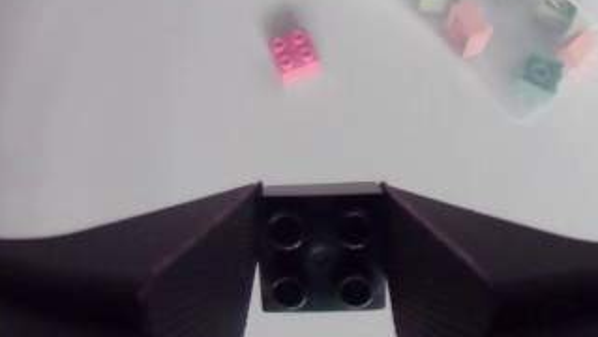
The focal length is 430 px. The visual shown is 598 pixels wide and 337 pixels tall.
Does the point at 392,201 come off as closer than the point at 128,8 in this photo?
Yes

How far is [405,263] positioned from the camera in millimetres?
86

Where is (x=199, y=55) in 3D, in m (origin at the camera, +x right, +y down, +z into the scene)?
(-0.083, -0.092, 0.338)

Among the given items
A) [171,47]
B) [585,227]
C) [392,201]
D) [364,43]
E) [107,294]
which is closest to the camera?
[107,294]

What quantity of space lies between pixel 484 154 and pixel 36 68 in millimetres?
413

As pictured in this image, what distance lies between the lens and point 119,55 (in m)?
0.350

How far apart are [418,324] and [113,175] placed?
298mm

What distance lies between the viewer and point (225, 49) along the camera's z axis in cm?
33.6

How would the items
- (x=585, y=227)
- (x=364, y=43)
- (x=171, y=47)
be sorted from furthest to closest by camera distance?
(x=171, y=47) > (x=364, y=43) > (x=585, y=227)

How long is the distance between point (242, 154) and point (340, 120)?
75mm

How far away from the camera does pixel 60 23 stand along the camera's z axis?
0.373 meters

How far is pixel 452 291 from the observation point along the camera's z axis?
60 millimetres

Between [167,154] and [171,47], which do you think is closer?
[167,154]

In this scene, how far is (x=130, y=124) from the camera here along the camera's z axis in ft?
1.085

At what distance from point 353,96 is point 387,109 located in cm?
2.7

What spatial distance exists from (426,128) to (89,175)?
269 millimetres

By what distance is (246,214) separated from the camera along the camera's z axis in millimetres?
97

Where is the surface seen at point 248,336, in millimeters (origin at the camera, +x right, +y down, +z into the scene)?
(-35, 117, 278)

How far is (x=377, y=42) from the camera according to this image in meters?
0.320

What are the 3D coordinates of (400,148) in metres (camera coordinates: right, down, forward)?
(0.071, -0.013, 0.297)

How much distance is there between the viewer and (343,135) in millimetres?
305

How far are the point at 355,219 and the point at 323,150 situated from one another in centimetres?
19.8
